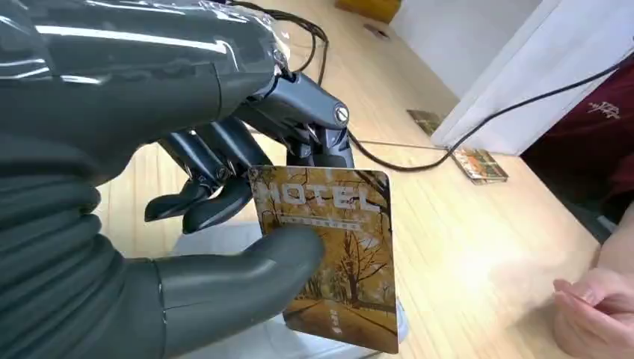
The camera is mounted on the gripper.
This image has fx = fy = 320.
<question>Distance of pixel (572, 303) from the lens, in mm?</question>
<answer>239 millimetres.</answer>
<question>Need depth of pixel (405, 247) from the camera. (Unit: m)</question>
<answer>0.273 metres.</answer>
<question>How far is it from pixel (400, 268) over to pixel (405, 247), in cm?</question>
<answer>2.5 centimetres.</answer>
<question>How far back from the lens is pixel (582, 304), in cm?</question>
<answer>23.6 centimetres.</answer>
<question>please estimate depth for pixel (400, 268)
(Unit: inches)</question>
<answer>10.0 inches.</answer>
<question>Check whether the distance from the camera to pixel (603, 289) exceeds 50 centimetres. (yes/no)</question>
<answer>No.</answer>
